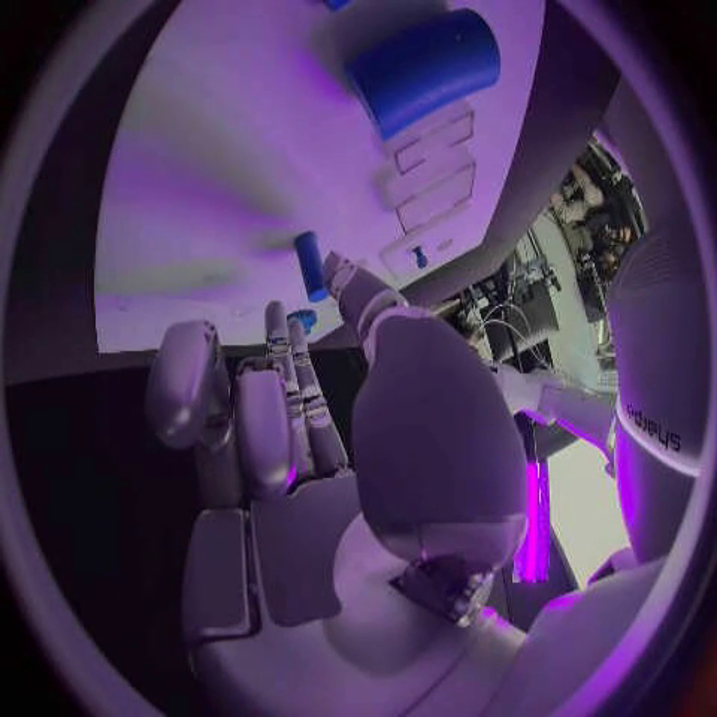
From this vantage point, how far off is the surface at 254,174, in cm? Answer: About 7.9 centimetres.
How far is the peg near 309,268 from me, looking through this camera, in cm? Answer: Around 12.9 centimetres.
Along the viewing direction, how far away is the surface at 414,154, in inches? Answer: The camera is 3.6 inches from the surface at 414,154.
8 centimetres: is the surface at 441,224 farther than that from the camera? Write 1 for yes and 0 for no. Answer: 1
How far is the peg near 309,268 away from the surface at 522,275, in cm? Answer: It's about 164.8 centimetres.
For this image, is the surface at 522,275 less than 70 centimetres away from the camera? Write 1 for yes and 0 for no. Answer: 0
